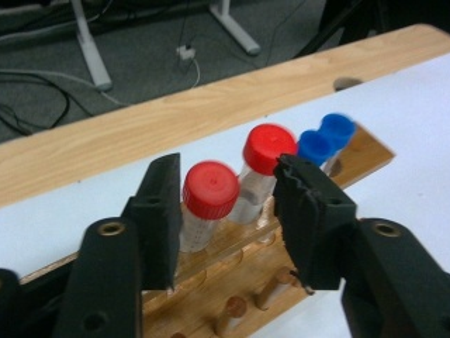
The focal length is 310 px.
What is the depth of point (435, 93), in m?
0.36
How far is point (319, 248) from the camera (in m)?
0.08
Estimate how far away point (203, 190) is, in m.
0.10
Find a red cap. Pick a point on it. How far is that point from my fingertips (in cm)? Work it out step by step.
Where the fingertips would meet: at (227, 189), depth ≈ 11.4 cm
Red cap: at (210, 190), depth ≈ 10.4 cm
Forward = object depth - fingertip depth = 10.4 - 11.4 = -1.0 cm
Right of the fingertips ≈ -0.6 cm
Down from the fingertips ≈ 0.0 cm
Distance = √(forward² + right² + down²) = √((-1.0)² + (-0.6)² + 0.0²) = 1.2 cm
